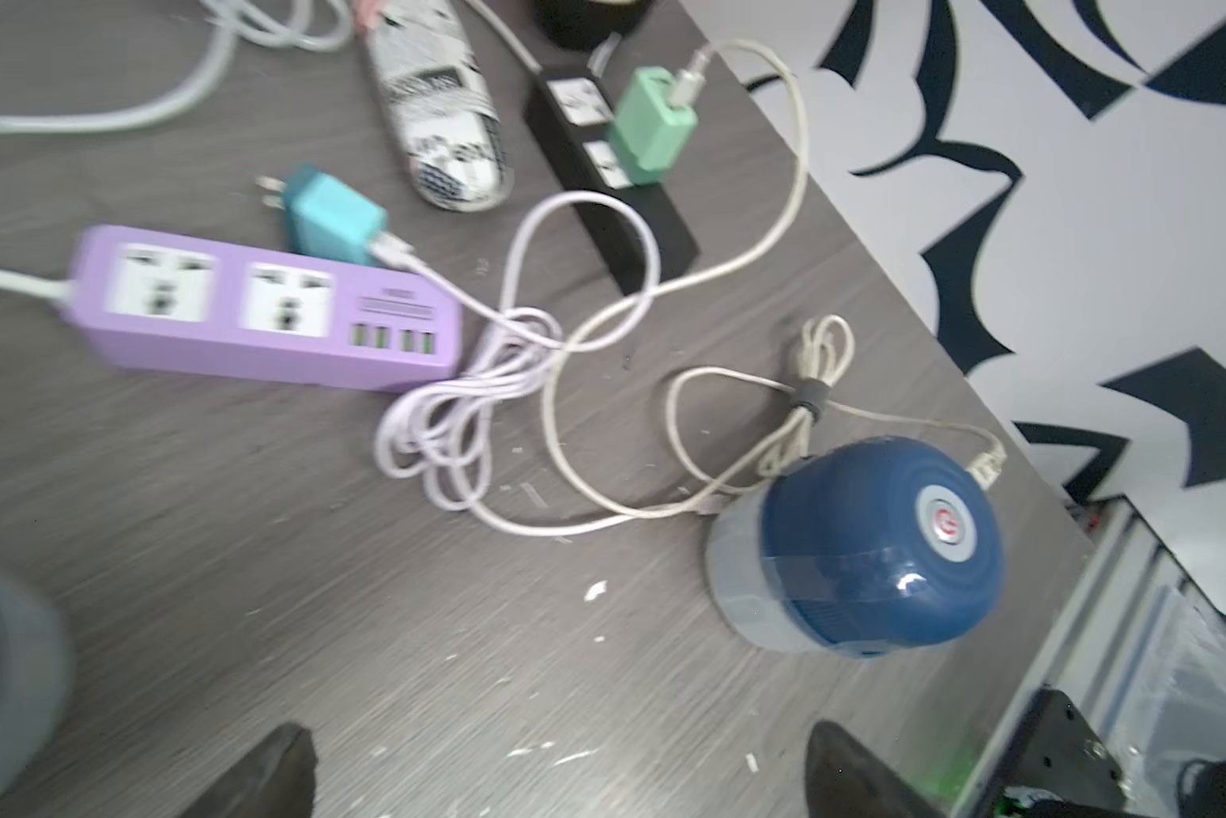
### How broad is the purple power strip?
approximately 5.6 centimetres

